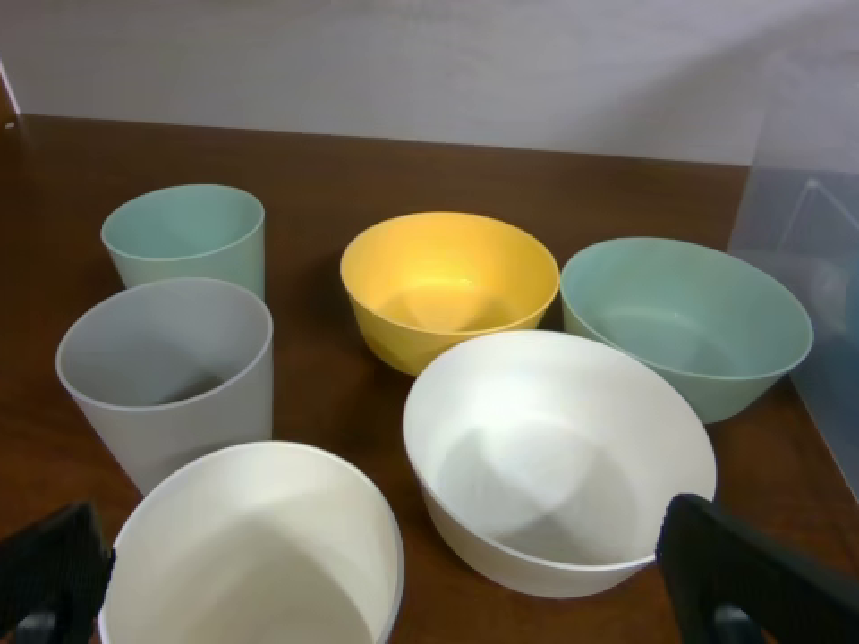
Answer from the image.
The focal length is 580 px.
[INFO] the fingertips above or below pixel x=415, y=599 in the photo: Above.
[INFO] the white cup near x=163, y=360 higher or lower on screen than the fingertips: Higher.
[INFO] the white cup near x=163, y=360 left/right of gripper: Left.
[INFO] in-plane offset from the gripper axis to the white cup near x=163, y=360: Left 10.1 cm, then down 5.6 cm.
